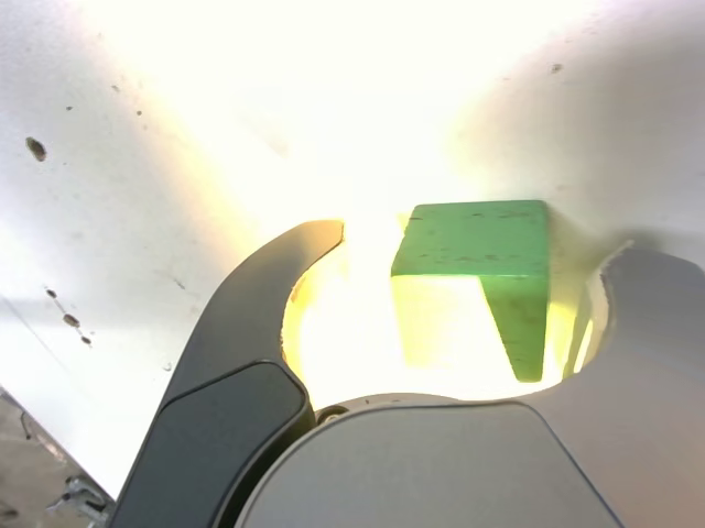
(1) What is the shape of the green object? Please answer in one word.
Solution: Cube
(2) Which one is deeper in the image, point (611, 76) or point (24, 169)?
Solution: point (24, 169)
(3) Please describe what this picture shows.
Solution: A gripper with two dark, curved jaws is positioned around a green cube on a marked white surface under a very bright, yellowish light.
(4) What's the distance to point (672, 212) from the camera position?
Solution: 12.2 centimeters
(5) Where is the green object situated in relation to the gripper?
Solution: The green object is between the two jaws of the gripper.
